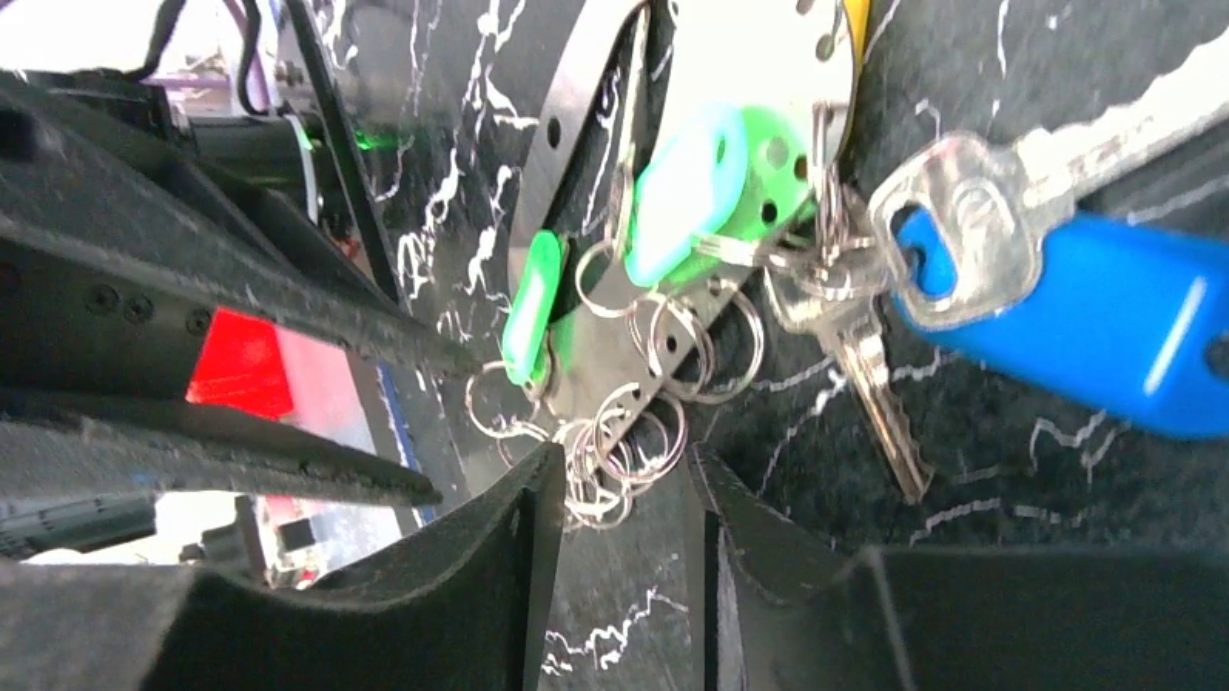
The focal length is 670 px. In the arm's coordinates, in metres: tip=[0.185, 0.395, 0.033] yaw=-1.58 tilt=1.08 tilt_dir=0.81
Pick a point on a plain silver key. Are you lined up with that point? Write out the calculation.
Plain silver key: pixel (996, 193)
Going straight down, the gripper lands at: (677, 441)
Error right in the image ≈ 0.073 m
Error up in the image ≈ 0.055 m
Image right, in the arm's axes = (cos(yaw), sin(yaw)) = (cos(-1.58), sin(-1.58)) = (-0.009, -1.000)
Image up, in the arm's axes = (-sin(yaw), cos(yaw)) = (1.000, -0.009)
Move = error right × image right + error up × image up = 0.073 × (-0.009, -1.000) + 0.055 × (1.000, -0.009) = (0.054, -0.073) m
New position = tip + move = (0.185, 0.395) + (0.054, -0.073) = (0.239, 0.322) m
Distance to move = √(0.054² + (-0.073)²) = 0.091 m
Lined up (within 0.02 m)? 0.091 ≥ 0.02, so no
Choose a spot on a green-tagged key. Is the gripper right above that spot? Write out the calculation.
Green-tagged key: pixel (542, 273)
Going straight down, the gripper lands at: (677, 441)
Error right in the image ≈ -0.048 m
Error up in the image ≈ 0.038 m
Image right, in the arm's axes = (cos(yaw), sin(yaw)) = (cos(-1.58), sin(-1.58)) = (-0.009, -1.000)
Image up, in the arm's axes = (-sin(yaw), cos(yaw)) = (1.000, -0.009)
Move = error right × image right + error up × image up = -0.048 × (-0.009, -1.000) + 0.038 × (1.000, -0.009) = (0.038, 0.048) m
New position = tip + move = (0.185, 0.395) + (0.038, 0.048) = (0.223, 0.443) m
Distance to move = √(0.038² + 0.048²) = 0.061 m
Lined up (within 0.02 m)? 0.061 ≥ 0.02, so no
